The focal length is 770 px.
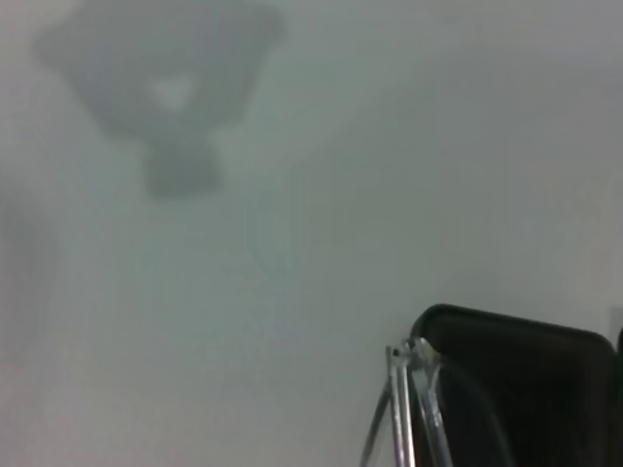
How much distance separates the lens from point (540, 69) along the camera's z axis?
31.4 cm

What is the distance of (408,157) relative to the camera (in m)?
0.292

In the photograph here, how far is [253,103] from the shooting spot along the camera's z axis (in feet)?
0.952

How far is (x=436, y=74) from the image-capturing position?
1.005ft

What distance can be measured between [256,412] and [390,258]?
0.238 feet

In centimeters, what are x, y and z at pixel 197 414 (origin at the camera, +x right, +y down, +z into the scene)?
(-3.7, 5.8, 24.8)

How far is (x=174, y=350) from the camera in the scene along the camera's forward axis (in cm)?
25.4

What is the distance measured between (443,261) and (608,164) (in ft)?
0.262

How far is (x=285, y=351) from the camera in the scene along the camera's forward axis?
260 millimetres

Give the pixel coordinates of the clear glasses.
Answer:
[416,447]

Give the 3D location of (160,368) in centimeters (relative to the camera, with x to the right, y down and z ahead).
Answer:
(-4.9, 4.4, 25.1)

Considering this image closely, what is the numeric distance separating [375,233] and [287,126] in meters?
0.052

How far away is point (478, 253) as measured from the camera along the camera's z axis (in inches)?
11.12

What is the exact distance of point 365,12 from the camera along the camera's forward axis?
31.1 cm

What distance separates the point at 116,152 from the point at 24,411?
0.094 meters
